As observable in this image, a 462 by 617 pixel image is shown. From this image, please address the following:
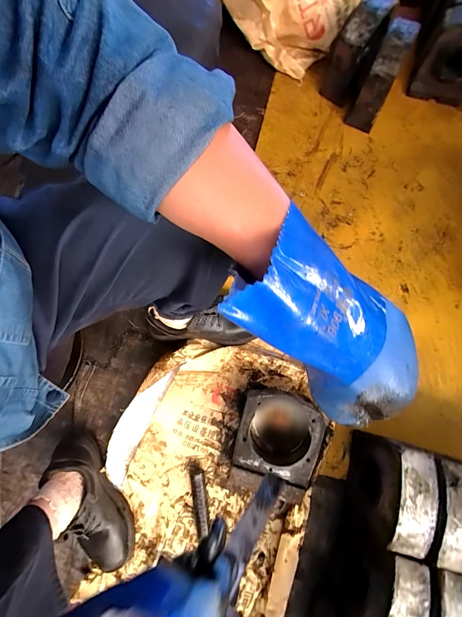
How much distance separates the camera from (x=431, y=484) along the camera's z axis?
1.539ft

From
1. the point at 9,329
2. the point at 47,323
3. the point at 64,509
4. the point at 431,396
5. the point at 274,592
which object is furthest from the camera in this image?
the point at 431,396

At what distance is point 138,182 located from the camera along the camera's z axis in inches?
7.99

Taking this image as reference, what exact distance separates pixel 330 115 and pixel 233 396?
0.740m

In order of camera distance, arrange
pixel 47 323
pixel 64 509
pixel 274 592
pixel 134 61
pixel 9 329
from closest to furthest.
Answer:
pixel 134 61, pixel 9 329, pixel 47 323, pixel 64 509, pixel 274 592

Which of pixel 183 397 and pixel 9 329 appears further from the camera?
pixel 183 397

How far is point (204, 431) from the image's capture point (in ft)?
2.064

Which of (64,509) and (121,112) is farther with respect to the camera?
(64,509)

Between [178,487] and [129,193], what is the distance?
0.609 meters

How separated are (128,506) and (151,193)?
65.4 cm

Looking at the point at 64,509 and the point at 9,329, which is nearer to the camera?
the point at 9,329

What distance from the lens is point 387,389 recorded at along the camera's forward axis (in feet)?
0.743

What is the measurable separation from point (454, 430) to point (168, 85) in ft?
2.601

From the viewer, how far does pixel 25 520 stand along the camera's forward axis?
461 mm

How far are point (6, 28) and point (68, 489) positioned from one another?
621mm

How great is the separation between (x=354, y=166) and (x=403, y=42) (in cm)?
23.2

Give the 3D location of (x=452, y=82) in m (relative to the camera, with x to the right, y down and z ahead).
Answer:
(0.502, -0.512, 0.688)

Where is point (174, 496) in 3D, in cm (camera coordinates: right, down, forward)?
(-11.6, 38.2, 61.8)

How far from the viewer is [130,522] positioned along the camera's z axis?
1.996 feet

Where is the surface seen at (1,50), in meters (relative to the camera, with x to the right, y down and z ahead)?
(-0.120, -0.135, 0.158)

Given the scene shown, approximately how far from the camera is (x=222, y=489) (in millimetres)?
623

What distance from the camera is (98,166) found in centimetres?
20.9

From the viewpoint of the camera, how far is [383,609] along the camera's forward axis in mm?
451
